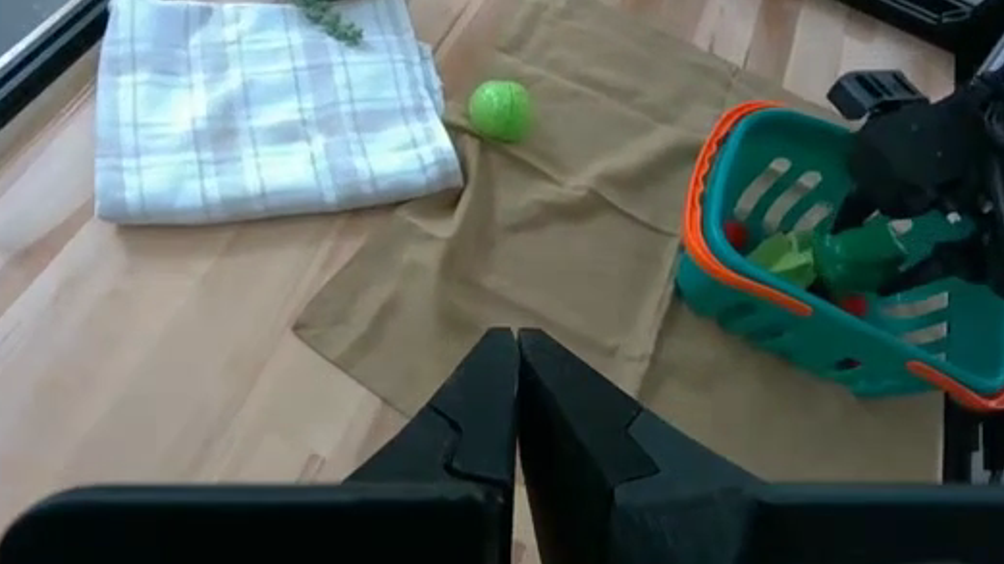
Suppose the basket at (783, 149) gets nudged to the right in the picture; would it end up more centred?
no
Splitting the image down the middle and listing items per half, on which half's list, right or left, does the white towel at (264, 122) appear?
left
